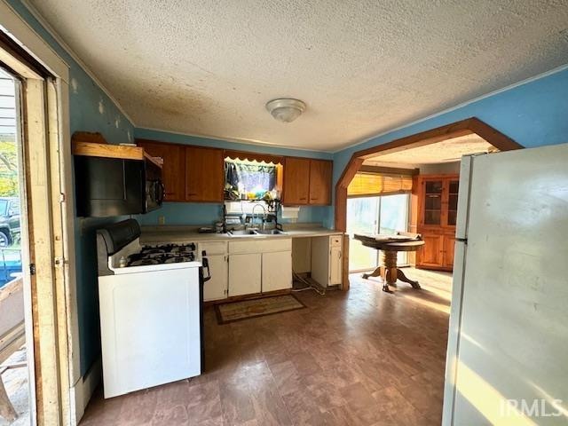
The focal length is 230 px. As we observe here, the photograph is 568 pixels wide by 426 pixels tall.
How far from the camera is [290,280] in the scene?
3352 millimetres

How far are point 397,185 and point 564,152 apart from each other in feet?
13.5

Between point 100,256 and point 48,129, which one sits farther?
point 100,256

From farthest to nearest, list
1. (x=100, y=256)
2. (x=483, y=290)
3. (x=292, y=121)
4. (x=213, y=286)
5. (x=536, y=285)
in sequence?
(x=213, y=286)
(x=292, y=121)
(x=100, y=256)
(x=483, y=290)
(x=536, y=285)

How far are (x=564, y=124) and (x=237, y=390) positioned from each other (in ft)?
9.15

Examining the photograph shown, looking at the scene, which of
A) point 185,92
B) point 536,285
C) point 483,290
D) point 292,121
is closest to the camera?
point 536,285

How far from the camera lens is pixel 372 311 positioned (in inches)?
114

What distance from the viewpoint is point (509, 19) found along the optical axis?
1.05m

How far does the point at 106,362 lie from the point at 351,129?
3.07 m

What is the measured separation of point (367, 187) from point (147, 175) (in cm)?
375

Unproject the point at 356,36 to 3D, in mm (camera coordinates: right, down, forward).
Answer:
(375, -914, 1180)

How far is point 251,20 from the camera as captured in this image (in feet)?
3.57

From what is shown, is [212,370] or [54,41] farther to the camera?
[212,370]

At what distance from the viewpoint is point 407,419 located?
1.48m

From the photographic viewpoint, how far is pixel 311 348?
2.17 metres

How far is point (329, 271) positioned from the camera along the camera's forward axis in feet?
11.6

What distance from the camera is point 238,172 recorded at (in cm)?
355

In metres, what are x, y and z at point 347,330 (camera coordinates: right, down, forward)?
(0.69, 1.28, 2.48)

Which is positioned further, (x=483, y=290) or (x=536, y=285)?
(x=483, y=290)

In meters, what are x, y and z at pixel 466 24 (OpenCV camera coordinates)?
(0.87, -0.89, 1.08)

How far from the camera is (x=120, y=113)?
2.25m

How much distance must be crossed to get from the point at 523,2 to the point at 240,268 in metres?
3.09

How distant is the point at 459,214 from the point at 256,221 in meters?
2.85
